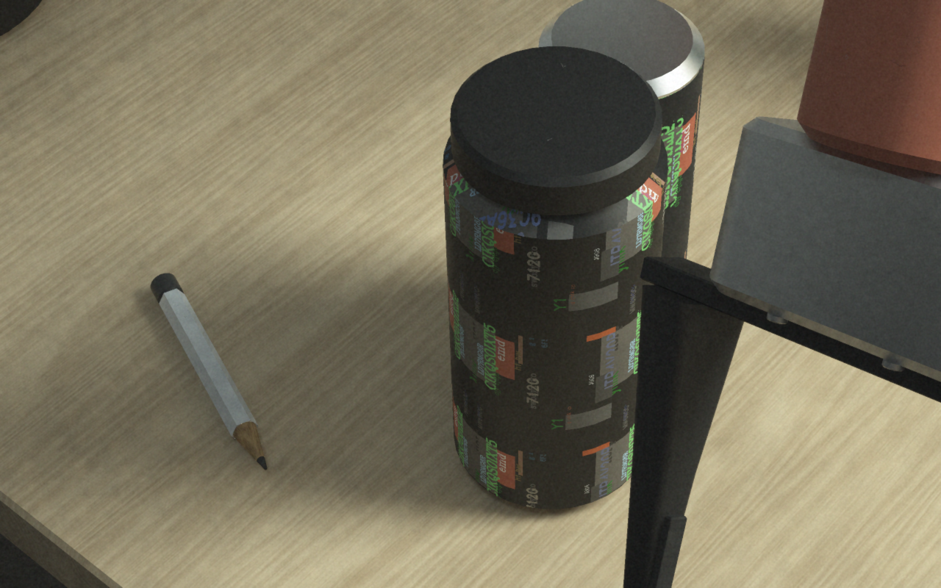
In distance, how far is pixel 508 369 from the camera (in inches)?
23.08

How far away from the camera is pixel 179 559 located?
629 mm

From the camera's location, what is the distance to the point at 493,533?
0.63m

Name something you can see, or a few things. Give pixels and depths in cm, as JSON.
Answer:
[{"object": "jar", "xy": [550, 269], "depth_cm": 54.9}]

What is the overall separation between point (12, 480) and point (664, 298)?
291 mm

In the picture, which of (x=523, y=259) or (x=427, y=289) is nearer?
(x=523, y=259)

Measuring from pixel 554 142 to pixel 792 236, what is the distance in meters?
0.13

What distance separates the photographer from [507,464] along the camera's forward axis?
2.037ft

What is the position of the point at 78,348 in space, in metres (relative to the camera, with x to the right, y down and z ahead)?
(-0.144, 0.020, 0.695)

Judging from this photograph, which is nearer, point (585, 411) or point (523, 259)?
point (523, 259)

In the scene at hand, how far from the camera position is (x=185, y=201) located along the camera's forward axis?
74.8cm

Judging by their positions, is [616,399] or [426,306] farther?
[426,306]

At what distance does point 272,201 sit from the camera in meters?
0.75

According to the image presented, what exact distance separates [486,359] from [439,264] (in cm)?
13.6

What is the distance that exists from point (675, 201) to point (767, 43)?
0.669 feet

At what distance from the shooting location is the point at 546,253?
0.54 meters

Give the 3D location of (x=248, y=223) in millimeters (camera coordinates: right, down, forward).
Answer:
(-87, -27, 738)

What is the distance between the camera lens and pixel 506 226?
1.781 ft
